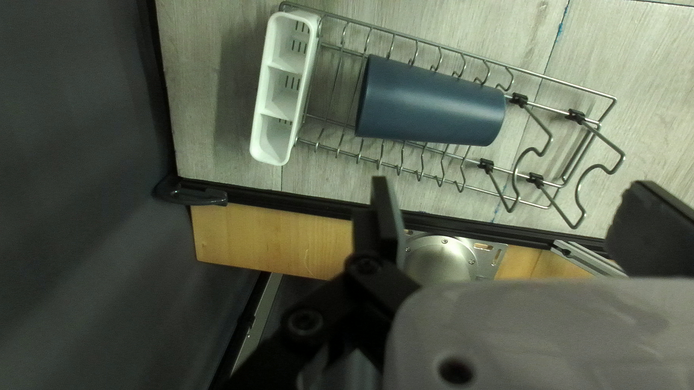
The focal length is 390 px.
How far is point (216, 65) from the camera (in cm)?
49.0
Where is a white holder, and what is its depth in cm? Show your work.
Position in the image: (292, 26)
Endpoints: (258, 83), (307, 91)
Apparent size = √((307 − 258)² + (91 − 83)²) = 50 px
Real size ≈ 4.9 cm
Distance = focal length × real size / apparent size = 390 × 4.9 / 50 = 38.2 cm
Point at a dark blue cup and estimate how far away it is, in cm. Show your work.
Position in the image: (425, 106)
Endpoints: (360, 94), (503, 117)
Apparent size = √((503 − 360)² + (117 − 94)²) = 145 px
Real size ≈ 15.3 cm
Distance = focal length × real size / apparent size = 390 × 15.3 / 145 = 41.2 cm
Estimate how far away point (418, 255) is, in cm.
54.8
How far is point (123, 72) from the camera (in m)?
0.469
